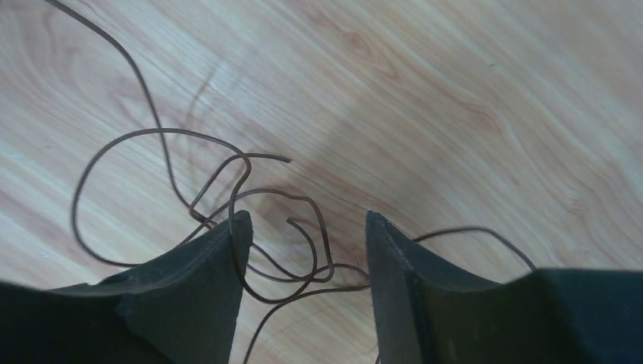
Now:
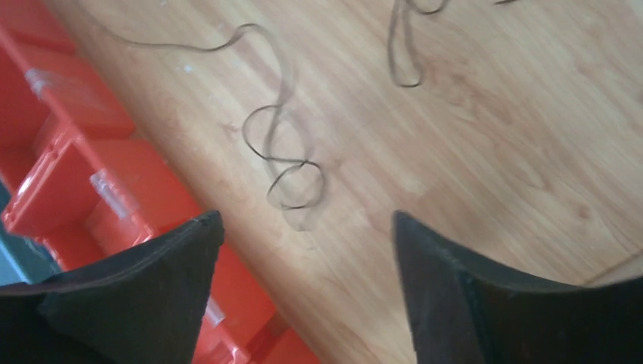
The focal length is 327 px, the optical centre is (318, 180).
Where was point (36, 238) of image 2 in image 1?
out of view
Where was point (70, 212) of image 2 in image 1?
out of view
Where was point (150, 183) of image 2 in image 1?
out of view
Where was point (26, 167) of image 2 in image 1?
out of view
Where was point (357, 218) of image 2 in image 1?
out of view
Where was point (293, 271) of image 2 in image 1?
out of view
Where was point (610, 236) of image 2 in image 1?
out of view
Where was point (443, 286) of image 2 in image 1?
on the gripper
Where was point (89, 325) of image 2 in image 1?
on the gripper
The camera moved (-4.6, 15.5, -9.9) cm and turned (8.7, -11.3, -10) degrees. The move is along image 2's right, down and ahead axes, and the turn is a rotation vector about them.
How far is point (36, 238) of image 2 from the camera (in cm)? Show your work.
Same point in image 1: out of view, so can't triangulate
Depth by eye ≈ 34.3 cm
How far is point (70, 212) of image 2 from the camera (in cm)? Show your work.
Same point in image 1: out of view, so can't triangulate
Depth by eye ≈ 35.0 cm
